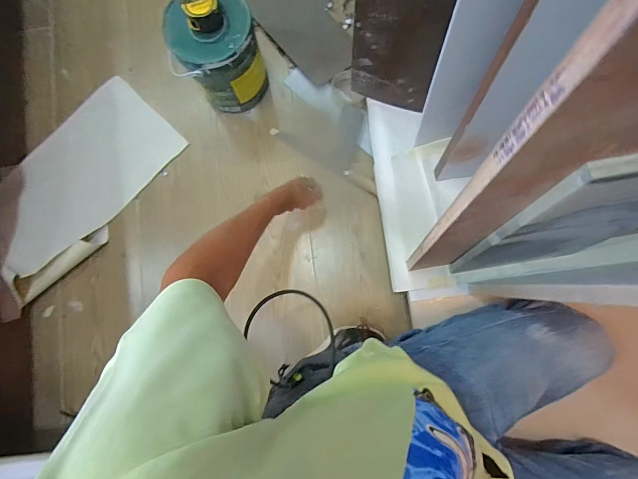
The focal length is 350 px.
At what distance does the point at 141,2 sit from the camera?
919 mm

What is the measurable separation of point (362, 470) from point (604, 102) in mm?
269

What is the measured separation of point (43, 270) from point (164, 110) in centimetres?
46.7

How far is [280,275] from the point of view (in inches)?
31.43

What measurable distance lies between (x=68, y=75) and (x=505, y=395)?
3.899 feet

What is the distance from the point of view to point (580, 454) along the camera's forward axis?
58.7 cm

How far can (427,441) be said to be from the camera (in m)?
0.269

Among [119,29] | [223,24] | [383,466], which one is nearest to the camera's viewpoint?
[383,466]

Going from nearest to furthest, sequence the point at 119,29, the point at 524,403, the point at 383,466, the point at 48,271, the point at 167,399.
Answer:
the point at 167,399, the point at 383,466, the point at 524,403, the point at 48,271, the point at 119,29

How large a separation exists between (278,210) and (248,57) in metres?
0.377

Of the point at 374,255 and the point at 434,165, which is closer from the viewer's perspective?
the point at 434,165

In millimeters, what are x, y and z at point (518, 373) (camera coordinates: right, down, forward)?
(274, 184, 496)

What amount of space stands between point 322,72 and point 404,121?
26.3cm

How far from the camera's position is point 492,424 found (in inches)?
18.15

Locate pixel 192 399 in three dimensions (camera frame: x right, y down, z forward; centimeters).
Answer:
(-6.4, 8.0, 17.5)

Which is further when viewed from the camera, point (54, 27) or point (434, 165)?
point (54, 27)

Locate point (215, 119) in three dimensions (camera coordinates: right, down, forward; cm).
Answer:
(-25.6, -29.8, 85.8)

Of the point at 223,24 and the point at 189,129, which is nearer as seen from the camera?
the point at 223,24

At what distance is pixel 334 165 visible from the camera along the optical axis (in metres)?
0.804

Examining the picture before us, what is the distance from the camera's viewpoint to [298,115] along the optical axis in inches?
33.30

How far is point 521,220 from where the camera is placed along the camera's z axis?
0.410m

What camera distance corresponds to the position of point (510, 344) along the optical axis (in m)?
0.507

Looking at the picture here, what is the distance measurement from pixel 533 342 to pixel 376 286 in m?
0.335
